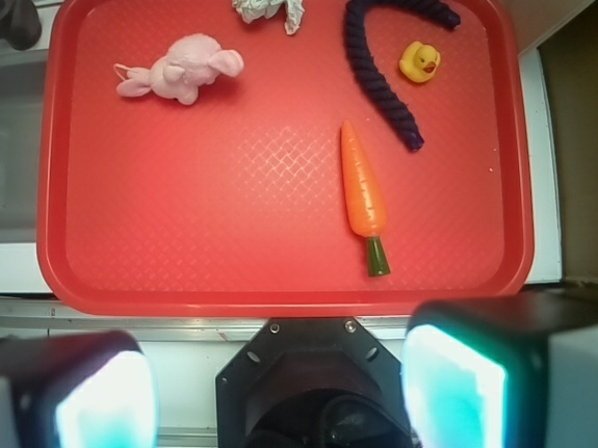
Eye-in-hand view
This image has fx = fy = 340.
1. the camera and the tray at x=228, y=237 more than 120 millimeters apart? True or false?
true
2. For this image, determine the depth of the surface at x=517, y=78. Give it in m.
around 0.295 meters
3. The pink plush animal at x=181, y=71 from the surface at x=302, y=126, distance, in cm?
around 10.6 centimeters
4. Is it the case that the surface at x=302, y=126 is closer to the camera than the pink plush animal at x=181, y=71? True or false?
false
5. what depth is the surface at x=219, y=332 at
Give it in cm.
around 28.0 centimeters
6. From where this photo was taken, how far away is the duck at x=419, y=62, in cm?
around 28.6 centimeters
